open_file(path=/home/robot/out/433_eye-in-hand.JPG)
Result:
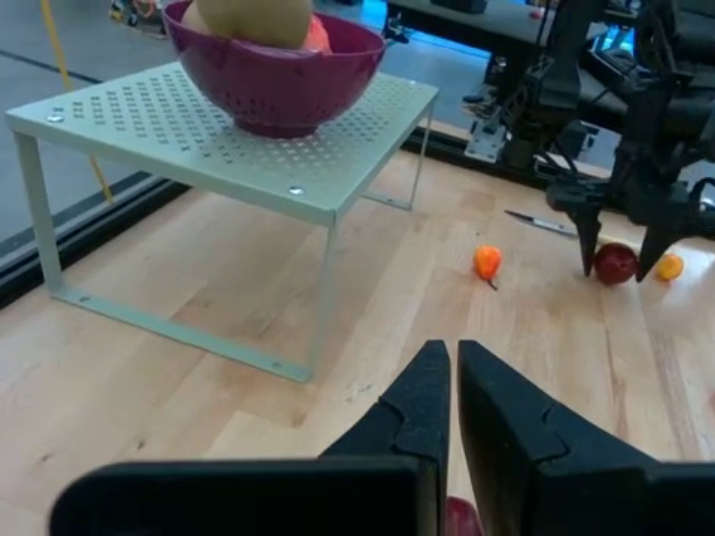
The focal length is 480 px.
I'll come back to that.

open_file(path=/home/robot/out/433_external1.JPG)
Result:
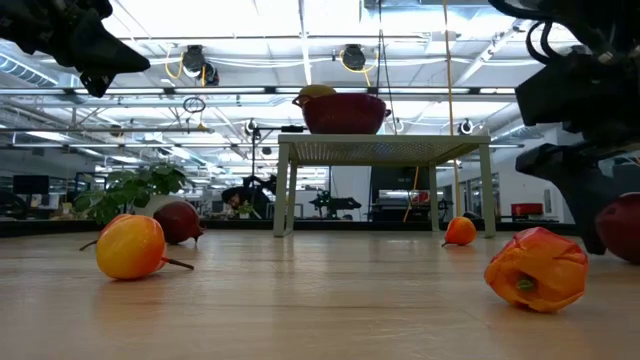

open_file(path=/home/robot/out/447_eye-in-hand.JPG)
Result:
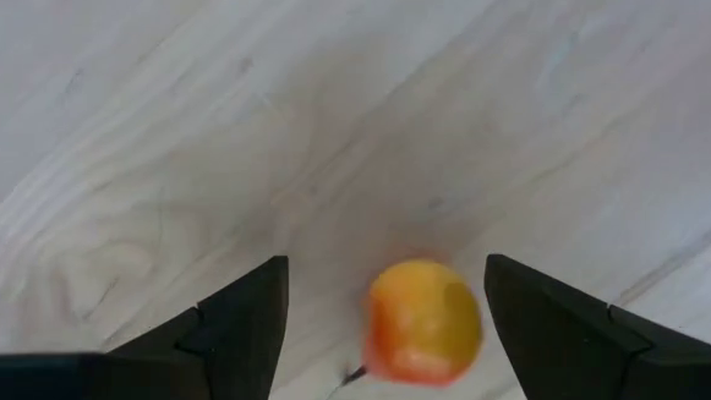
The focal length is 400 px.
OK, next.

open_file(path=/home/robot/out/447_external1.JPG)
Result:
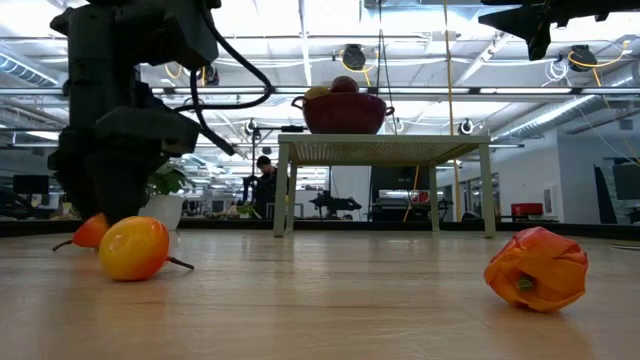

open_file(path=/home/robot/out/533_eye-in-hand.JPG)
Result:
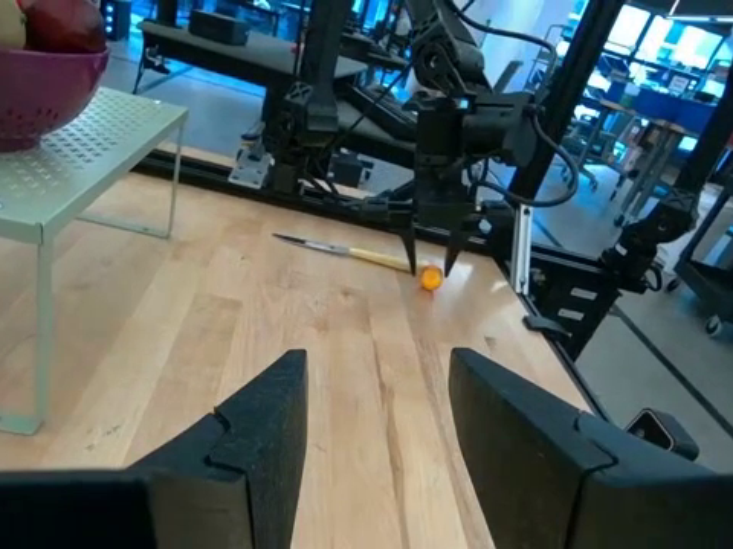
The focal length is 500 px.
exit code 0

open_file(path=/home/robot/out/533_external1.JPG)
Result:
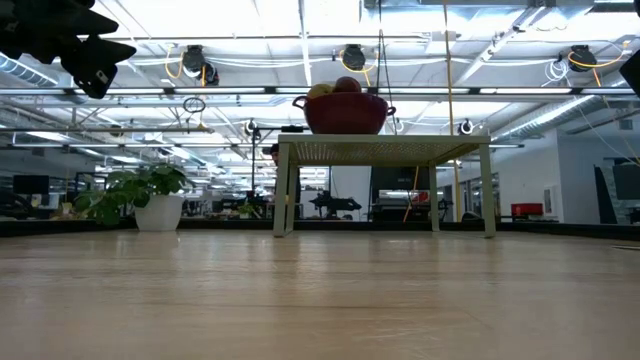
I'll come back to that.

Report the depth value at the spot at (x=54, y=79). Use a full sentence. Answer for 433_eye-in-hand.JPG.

The scene depth at the spot at (x=54, y=79) is 2914mm.

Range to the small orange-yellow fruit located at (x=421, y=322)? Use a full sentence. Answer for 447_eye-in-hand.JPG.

Measured from the camera, the small orange-yellow fruit located at (x=421, y=322) is 96mm away.

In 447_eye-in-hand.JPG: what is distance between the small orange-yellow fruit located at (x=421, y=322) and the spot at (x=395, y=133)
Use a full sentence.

A straight line from the small orange-yellow fruit located at (x=421, y=322) to the spot at (x=395, y=133) would be 49mm long.

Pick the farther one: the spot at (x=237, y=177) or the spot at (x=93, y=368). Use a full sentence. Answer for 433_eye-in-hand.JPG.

Between the spot at (x=237, y=177) and the spot at (x=93, y=368), the more distant from the lens is the spot at (x=93, y=368).

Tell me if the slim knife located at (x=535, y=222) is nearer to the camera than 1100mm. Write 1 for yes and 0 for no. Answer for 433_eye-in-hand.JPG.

1

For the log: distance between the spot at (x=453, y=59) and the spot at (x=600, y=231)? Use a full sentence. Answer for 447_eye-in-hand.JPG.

The estimated distance from the spot at (x=600, y=231) to the spot at (x=453, y=59) is 69mm.

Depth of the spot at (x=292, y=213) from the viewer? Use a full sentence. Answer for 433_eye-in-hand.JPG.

Along the camera's viewing axis, the spot at (x=292, y=213) is 298mm out.

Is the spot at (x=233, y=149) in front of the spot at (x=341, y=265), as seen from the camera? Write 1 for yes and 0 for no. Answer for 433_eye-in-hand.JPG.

1

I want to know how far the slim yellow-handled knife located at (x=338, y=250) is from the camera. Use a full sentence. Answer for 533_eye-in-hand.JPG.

From where the picture was taken, the slim yellow-handled knife located at (x=338, y=250) is about 677mm away.

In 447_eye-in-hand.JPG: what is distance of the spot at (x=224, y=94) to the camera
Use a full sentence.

Relative to the camera, the spot at (x=224, y=94) sits at a depth of 100mm.

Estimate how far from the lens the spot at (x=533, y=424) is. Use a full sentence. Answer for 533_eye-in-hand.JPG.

The distance from the camera to the spot at (x=533, y=424) is 72mm.

